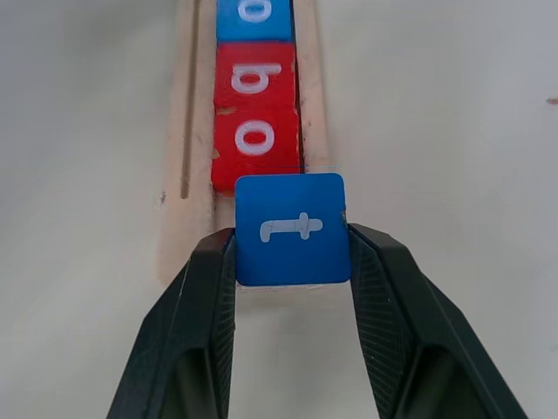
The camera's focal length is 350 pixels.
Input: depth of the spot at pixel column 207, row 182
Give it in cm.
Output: 12.4 centimetres
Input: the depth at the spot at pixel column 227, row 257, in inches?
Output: 3.1 inches
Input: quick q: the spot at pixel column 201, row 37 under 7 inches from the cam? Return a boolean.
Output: true
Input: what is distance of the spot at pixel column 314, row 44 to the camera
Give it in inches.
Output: 5.8 inches
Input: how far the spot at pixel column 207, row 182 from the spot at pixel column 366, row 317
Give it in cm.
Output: 7.2 centimetres
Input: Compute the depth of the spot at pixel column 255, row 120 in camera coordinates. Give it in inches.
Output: 4.8 inches
